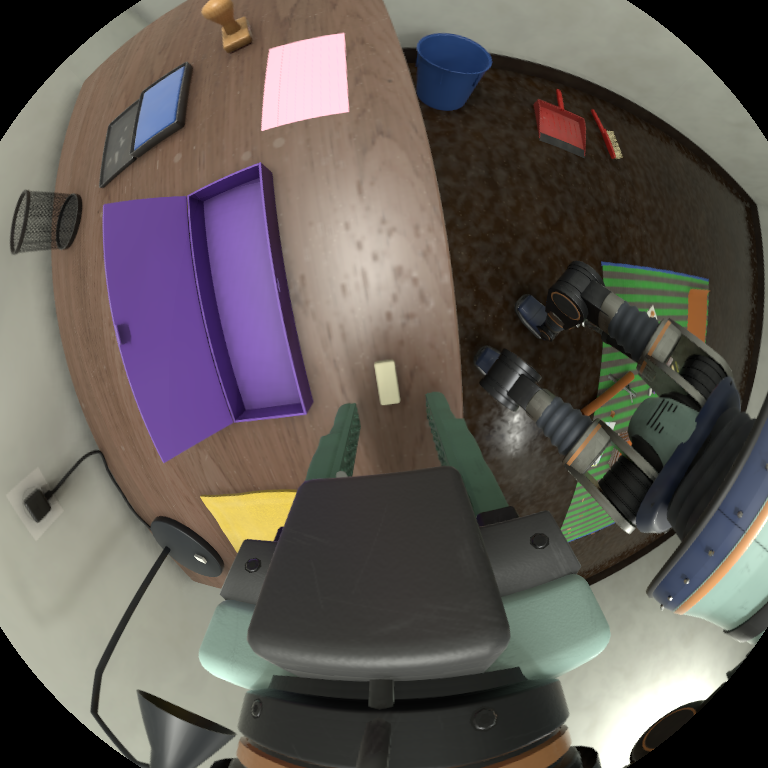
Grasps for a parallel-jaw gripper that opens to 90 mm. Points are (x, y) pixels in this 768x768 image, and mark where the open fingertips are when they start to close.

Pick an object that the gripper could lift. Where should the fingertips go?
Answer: [[363, 383], [411, 378]]

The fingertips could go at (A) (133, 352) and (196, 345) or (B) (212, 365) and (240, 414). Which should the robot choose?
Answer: A

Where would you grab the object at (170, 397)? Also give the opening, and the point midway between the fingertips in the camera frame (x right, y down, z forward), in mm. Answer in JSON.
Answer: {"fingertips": [[276, 383], [301, 428]], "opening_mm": 45, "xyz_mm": [-81, 19, 224]}

